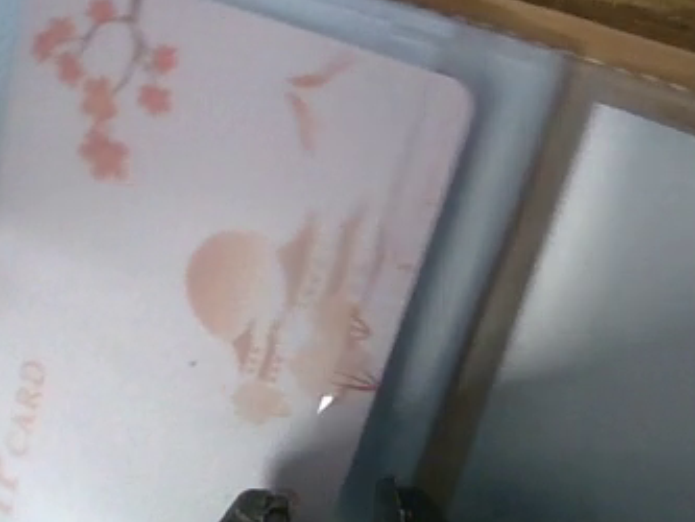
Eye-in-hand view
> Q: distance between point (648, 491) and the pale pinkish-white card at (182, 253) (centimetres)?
5.6 cm
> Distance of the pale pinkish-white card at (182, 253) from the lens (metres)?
0.093 m
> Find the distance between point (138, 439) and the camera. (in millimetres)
99 mm
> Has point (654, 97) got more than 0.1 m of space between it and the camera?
nope
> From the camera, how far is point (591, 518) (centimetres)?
8.7 cm
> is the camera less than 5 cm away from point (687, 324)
nope
